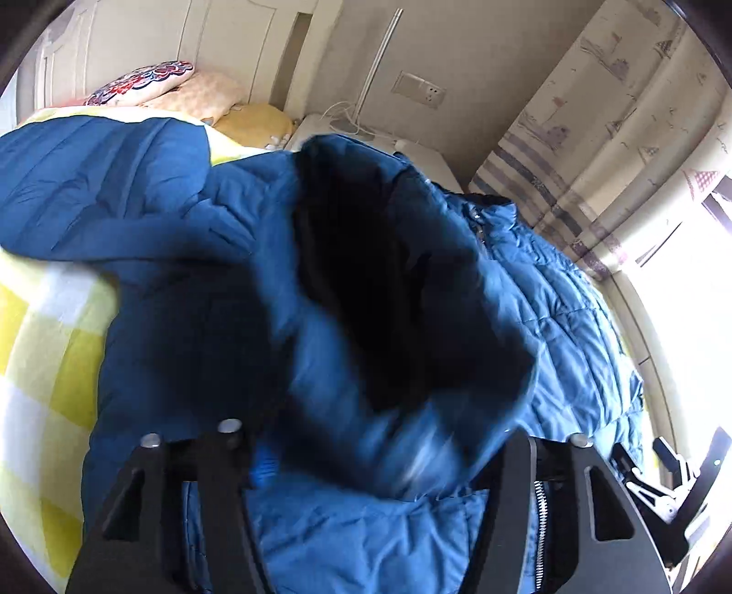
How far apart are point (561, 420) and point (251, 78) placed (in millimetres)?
1087

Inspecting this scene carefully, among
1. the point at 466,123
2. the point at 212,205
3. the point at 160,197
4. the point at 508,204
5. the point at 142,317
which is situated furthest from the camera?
the point at 466,123

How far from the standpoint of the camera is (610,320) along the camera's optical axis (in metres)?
0.28

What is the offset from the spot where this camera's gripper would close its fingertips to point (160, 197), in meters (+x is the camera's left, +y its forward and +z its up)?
(0.130, 0.002, 0.101)

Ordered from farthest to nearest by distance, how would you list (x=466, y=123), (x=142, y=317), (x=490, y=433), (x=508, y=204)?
(x=466, y=123) > (x=508, y=204) > (x=142, y=317) > (x=490, y=433)

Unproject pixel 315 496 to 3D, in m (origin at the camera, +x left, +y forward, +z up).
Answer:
(0.022, 0.096, -0.080)

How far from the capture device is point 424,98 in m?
0.78

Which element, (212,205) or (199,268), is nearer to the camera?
(199,268)

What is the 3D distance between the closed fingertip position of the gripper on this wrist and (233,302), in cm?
8.1

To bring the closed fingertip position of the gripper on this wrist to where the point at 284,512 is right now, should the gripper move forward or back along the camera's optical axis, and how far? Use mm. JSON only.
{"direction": "back", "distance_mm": 41}

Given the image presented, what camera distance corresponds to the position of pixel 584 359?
197mm

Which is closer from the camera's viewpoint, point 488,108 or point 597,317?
point 597,317

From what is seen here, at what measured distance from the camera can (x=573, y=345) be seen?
202 mm

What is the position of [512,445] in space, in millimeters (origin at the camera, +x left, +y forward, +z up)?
(-44, 70, -43)

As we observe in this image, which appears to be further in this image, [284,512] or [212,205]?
[212,205]

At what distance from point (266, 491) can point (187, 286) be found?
11.2 cm

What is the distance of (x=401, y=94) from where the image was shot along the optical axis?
77.0 centimetres

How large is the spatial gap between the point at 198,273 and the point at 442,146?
41.17 inches

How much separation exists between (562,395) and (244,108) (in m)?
0.97

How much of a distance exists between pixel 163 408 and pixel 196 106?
760mm

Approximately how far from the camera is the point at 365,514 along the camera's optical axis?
3.88 inches

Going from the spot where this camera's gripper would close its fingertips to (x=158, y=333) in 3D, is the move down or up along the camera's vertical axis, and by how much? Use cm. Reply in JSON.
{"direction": "up", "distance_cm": 1.9}

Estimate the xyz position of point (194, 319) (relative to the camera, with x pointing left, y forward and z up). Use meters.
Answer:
(0.089, 0.125, -0.008)

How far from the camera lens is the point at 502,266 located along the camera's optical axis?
0.26 metres

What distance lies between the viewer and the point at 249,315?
141 mm

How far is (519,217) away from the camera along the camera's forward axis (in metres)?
0.75

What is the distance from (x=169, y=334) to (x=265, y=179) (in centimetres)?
16.1
